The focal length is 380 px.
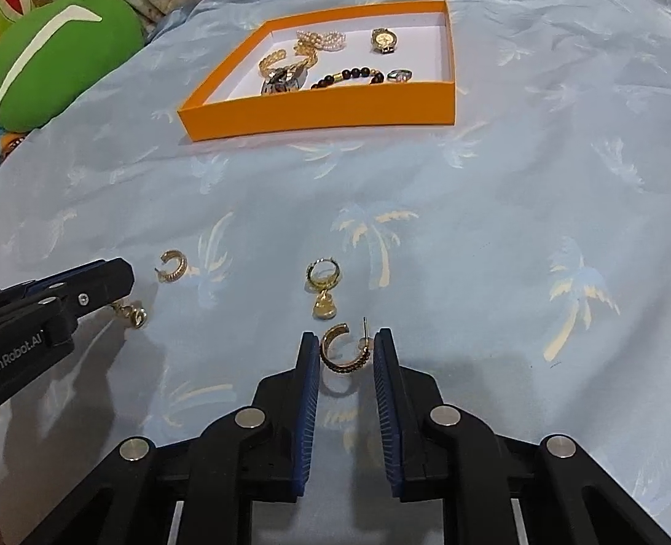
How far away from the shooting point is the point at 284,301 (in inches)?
6.72

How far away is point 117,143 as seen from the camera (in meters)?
0.327

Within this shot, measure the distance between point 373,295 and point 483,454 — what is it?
0.101 metres

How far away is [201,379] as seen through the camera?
0.507 ft

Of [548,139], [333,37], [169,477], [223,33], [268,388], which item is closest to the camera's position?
[169,477]

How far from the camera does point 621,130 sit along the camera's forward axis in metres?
0.189

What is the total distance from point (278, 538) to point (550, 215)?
182 millimetres

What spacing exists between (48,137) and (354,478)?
0.605 metres

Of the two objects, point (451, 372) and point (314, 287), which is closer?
point (451, 372)

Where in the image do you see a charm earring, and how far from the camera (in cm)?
(324, 287), 16.9 cm

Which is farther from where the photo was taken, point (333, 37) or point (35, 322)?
point (333, 37)

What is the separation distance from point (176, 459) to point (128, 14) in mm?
790

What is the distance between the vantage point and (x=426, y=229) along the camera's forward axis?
17.6 centimetres

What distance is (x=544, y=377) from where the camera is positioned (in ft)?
0.402

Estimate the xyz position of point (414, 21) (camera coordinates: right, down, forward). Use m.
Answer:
(0.083, -0.266, 0.335)

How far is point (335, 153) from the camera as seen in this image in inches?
8.79

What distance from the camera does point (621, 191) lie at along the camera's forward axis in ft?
0.529

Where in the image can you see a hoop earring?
(343, 349)

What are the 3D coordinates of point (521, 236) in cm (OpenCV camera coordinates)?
(8.6, -1.6, 16.2)
